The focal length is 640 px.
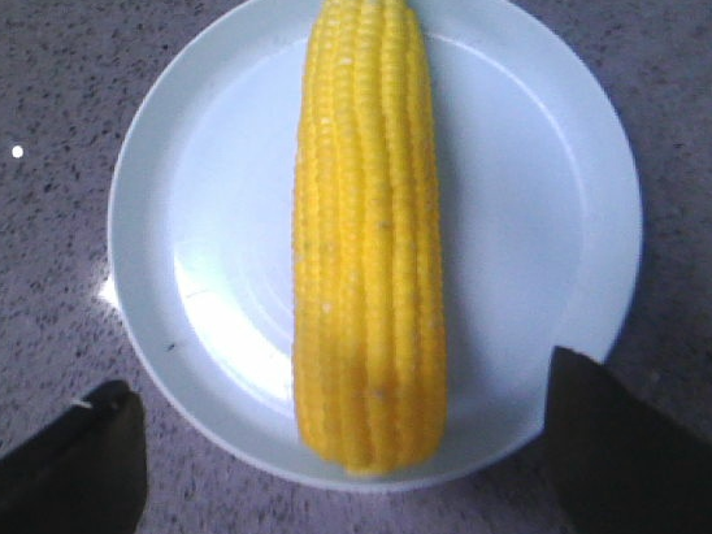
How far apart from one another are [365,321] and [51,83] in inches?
6.70

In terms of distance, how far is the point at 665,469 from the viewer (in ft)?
0.27

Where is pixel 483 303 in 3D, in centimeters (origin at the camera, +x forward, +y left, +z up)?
(23.5, -4.6, -1.3)

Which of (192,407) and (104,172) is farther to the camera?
(104,172)

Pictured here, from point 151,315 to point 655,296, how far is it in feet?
0.60

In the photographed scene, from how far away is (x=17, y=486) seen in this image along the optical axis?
0.260ft

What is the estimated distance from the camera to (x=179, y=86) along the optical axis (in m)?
0.24

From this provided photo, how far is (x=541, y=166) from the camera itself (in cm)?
23.4

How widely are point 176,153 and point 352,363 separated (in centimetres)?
11.2

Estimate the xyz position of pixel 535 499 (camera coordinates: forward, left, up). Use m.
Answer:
(0.232, -0.063, -0.082)

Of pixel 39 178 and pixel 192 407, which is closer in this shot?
pixel 192 407

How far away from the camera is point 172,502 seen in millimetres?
244

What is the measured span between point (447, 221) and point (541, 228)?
0.03m

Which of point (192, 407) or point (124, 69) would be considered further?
point (124, 69)

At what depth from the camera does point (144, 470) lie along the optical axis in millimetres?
115

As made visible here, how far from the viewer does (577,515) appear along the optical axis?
0.354ft

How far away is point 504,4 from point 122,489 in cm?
19.1

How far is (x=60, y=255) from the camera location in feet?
0.83

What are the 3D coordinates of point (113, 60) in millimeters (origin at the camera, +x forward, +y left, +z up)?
(256, 98, 84)

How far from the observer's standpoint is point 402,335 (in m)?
0.19

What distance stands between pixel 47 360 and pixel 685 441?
0.763 feet
